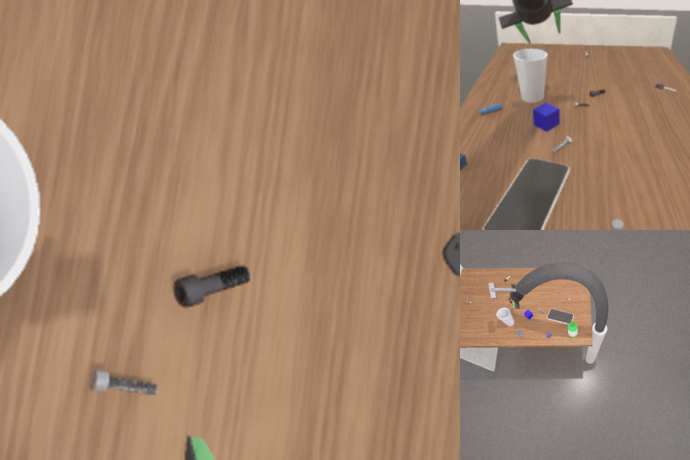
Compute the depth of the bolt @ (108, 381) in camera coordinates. Roughly 12.3 in
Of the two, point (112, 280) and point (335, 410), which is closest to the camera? Point (112, 280)
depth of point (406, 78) Roughly 18.0 in
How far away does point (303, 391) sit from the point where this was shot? Roughly 15.1 in
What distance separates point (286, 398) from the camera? Roughly 14.9 in
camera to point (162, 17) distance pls Roughly 14.6 in
